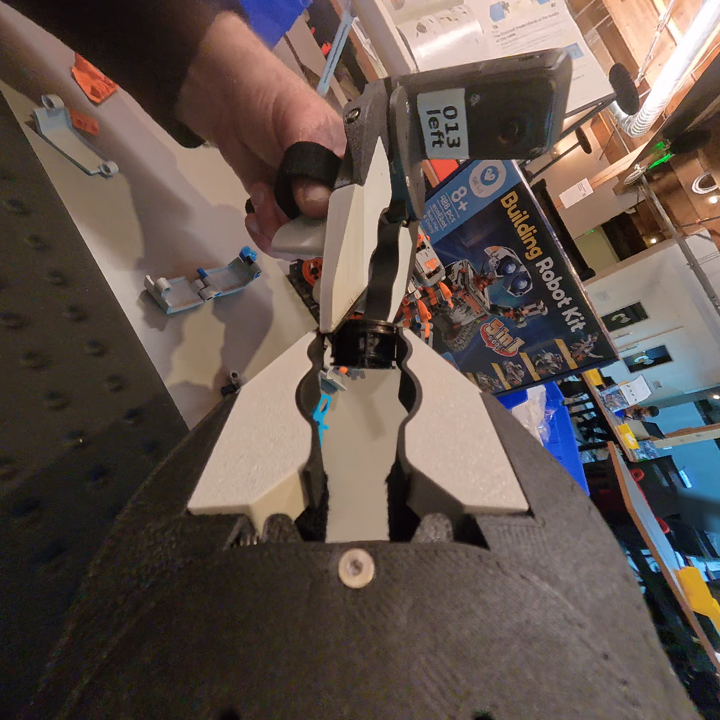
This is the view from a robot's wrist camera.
Estimate the camera's range to the blue kit box at pixel (525, 273). Give it in centimeters. No need to be exact.
Answer:
It's 40 centimetres away.
What's the depth to the grey panel at pixel (203, 287)? Give it in centimeters. No need to be exact.
Answer:
Its depth is about 24 centimetres.
From where this photo was taken, how far away is the surface at (237, 384)? Give it in centimeters. No need to be exact.
Answer:
Estimated at 23 centimetres.
how far apart the hub at pixel (366, 350) and the grey panel at pixel (203, 287)
Give it in centimeters. No need to be exact.
Answer:
The distance is about 17 centimetres.
In this photo, does the hub at pixel (366, 350) lie less than 5.3 centimetres from the point the shot was taken from? Yes or no?
Answer:
No.
